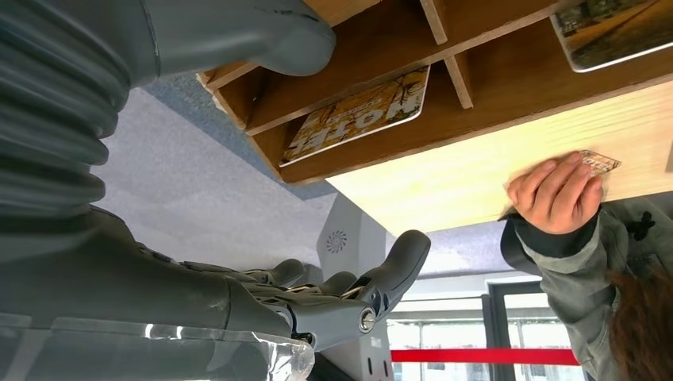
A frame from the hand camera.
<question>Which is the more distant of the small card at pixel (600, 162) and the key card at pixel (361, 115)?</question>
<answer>the small card</answer>
